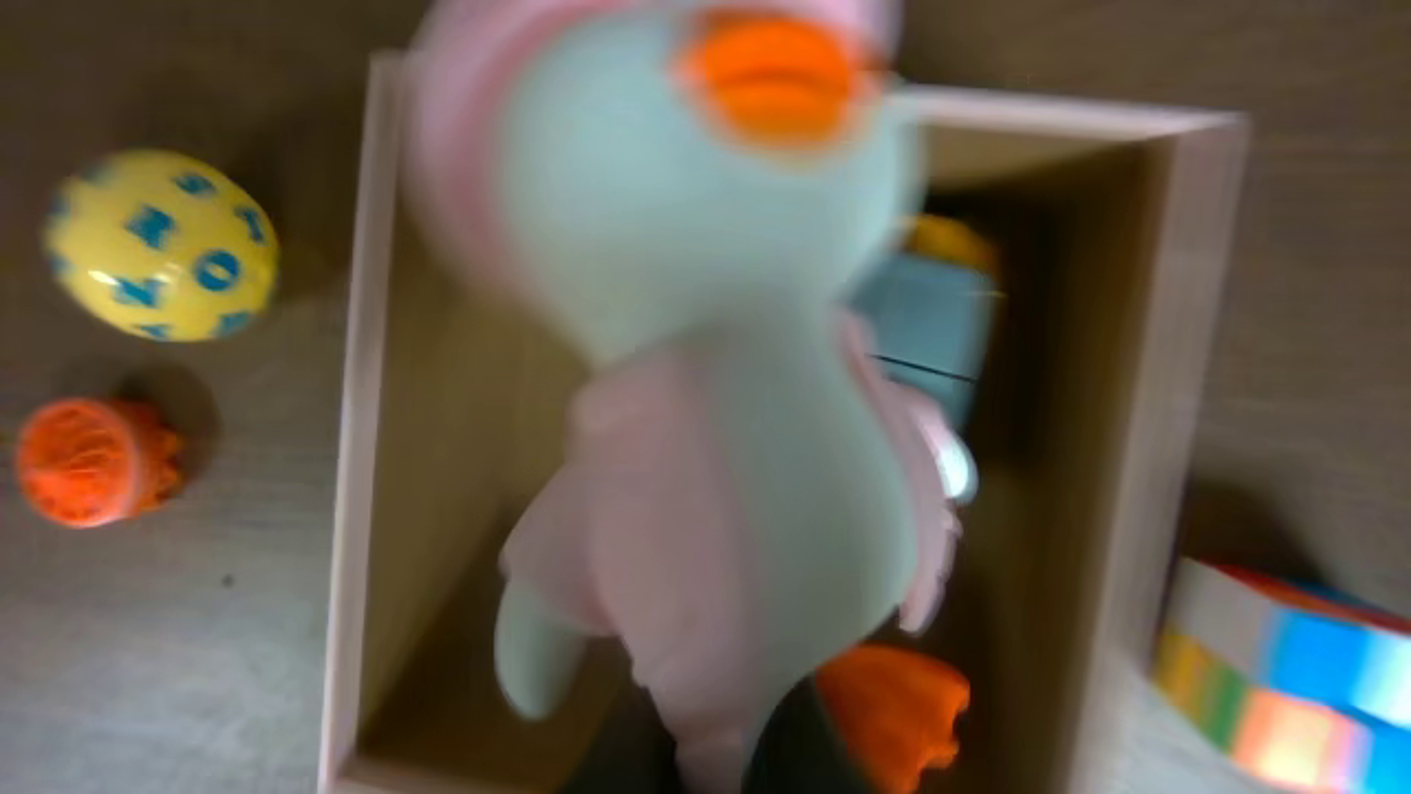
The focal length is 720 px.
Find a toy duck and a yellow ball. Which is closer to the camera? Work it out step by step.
Toy duck: at (728, 437), depth ≈ 7.3 cm
Yellow ball: at (159, 234), depth ≈ 23.3 cm
Comparison: 7.3 < 23.3
Answer: toy duck
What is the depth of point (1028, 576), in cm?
21.0
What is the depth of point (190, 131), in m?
0.293
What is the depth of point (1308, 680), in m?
0.195
